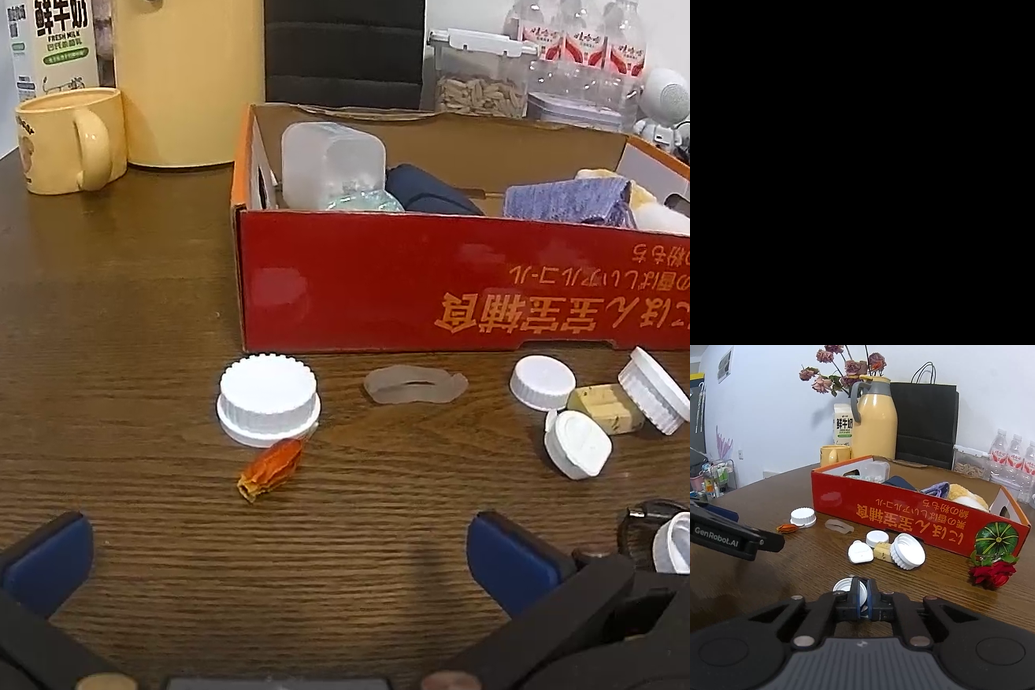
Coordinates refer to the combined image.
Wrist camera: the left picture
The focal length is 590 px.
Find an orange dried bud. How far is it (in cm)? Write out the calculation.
Pixel: (270, 467)
Edges: (239, 492), (303, 445)
Size in the image = √((303 - 239)² + (492 - 445)²) = 79 px
Real size ≈ 2.9 cm
Distance = focal length × real size / size in the image = 590 × 2.9 / 79 = 21.7 cm
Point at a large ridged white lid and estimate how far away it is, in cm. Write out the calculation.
Pixel: (268, 397)
Edges: (215, 409), (317, 391)
Size in the image = √((317 - 215)² + (409 - 391)²) = 104 px
Real size ≈ 4.0 cm
Distance = focal length × real size / size in the image = 590 × 4.0 / 104 = 22.7 cm
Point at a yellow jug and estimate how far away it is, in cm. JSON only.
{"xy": [186, 27], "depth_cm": 42.3}
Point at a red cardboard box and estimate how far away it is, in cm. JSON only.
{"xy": [443, 311], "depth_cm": 25.3}
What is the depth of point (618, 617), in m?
0.078
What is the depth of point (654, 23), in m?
0.578
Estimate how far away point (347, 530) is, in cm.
19.1
